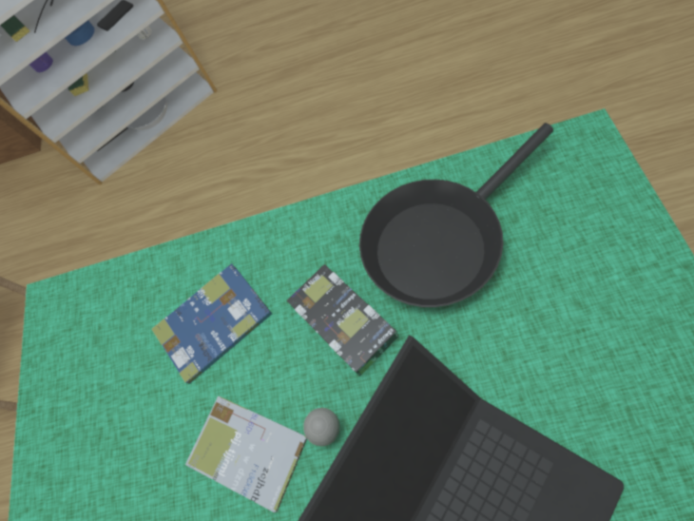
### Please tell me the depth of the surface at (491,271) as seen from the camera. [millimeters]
About 767 mm.

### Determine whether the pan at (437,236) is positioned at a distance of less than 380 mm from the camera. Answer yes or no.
No.

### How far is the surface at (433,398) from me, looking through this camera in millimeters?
About 654 mm.

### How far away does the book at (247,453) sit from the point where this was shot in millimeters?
About 753 mm.

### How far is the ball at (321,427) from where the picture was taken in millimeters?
About 705 mm.

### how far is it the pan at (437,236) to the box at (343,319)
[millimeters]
About 230 mm.

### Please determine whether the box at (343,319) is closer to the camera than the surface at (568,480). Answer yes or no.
No.

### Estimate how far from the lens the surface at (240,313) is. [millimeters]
About 849 mm.

